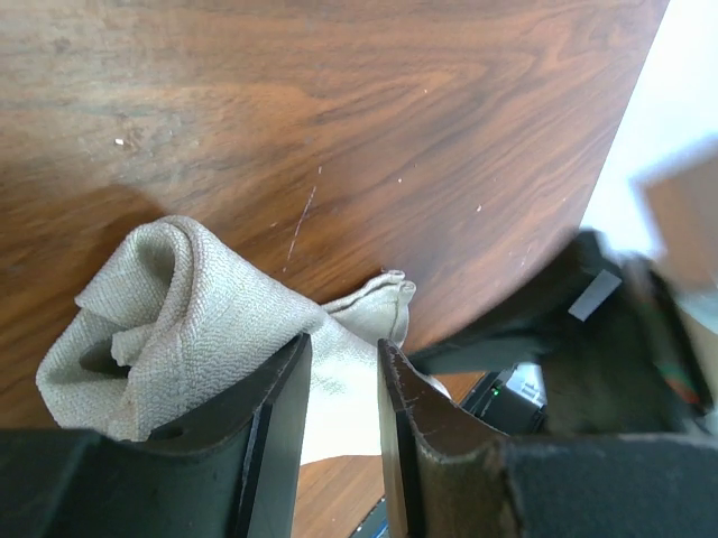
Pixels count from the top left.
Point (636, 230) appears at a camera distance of 0.626 meters.
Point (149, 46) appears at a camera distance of 0.091 meters.
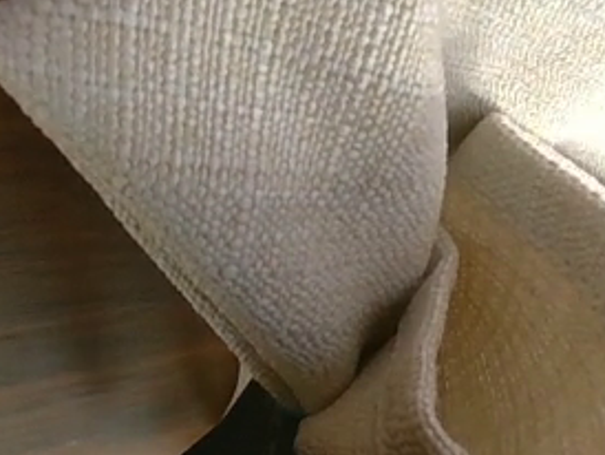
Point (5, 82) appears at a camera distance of 0.071 meters.
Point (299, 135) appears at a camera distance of 0.078 meters.
